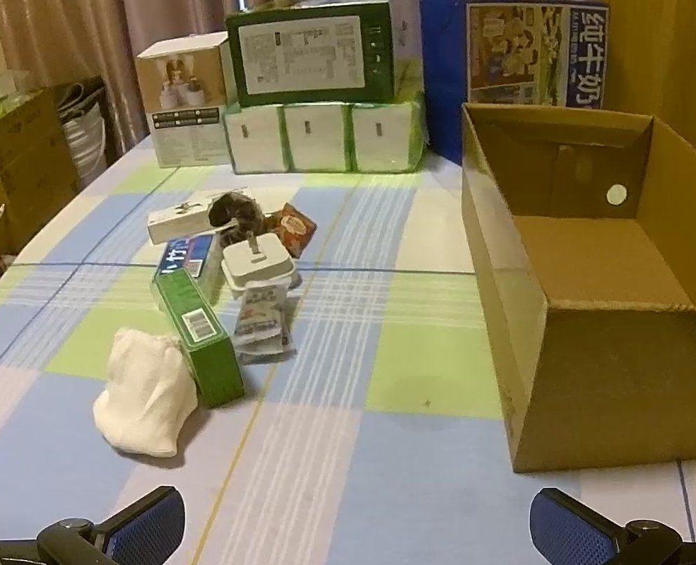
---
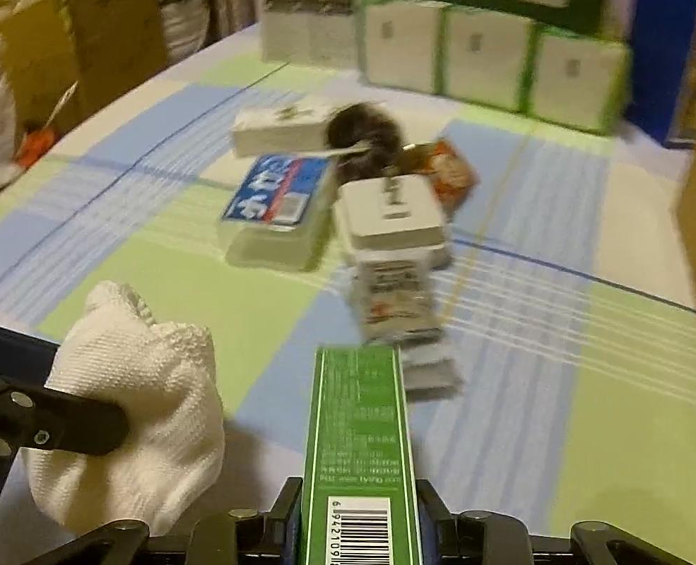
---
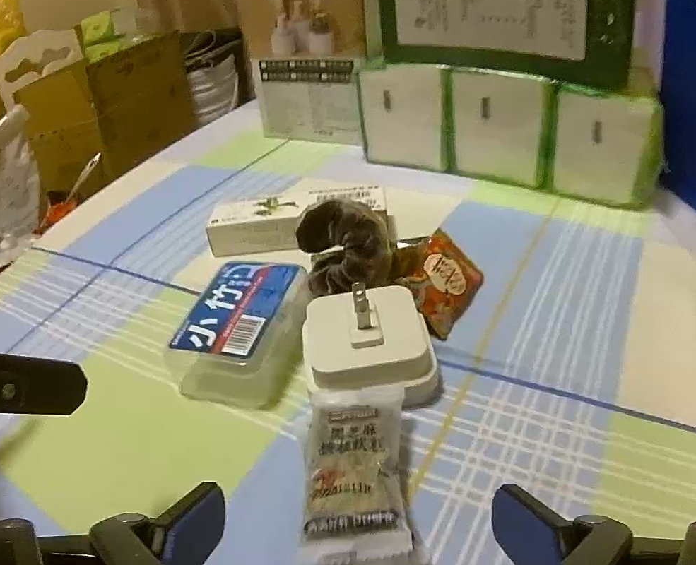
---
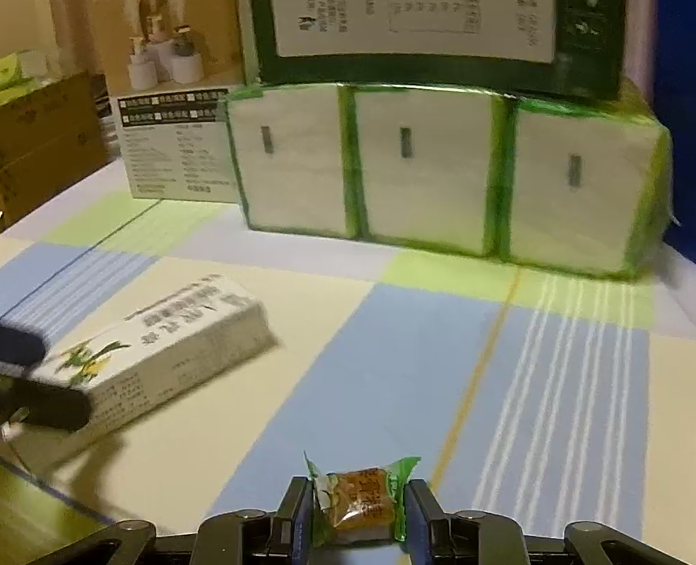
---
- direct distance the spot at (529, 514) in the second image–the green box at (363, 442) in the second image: 4.2 inches
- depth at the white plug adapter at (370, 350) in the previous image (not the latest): 9.6 inches
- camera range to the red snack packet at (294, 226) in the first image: 21.5 inches
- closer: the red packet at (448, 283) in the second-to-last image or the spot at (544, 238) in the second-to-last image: The red packet at (448, 283) in the second-to-last image
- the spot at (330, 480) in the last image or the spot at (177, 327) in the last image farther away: The spot at (177, 327) in the last image
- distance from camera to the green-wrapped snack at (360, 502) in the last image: 5.4 inches
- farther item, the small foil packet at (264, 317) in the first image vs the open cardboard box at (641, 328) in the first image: The small foil packet
